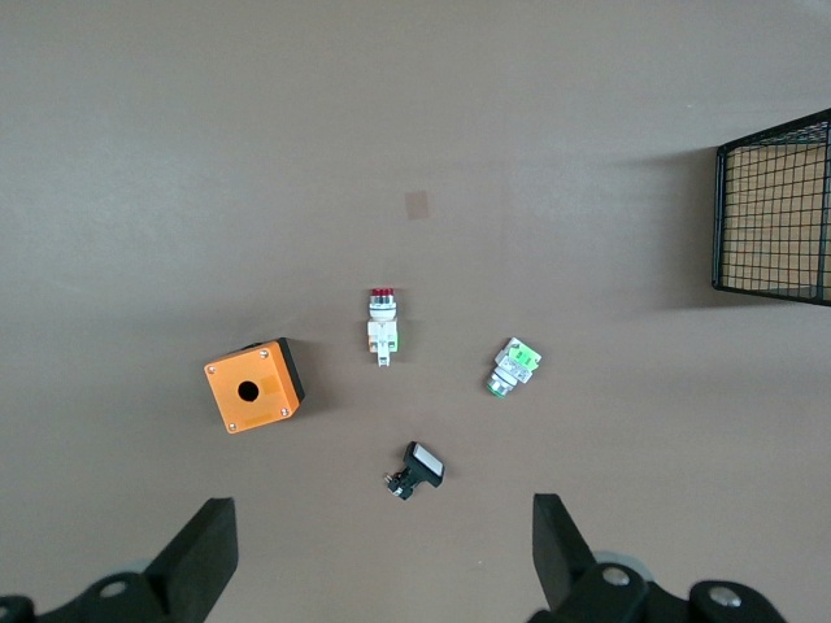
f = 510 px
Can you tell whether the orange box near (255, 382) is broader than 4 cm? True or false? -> true
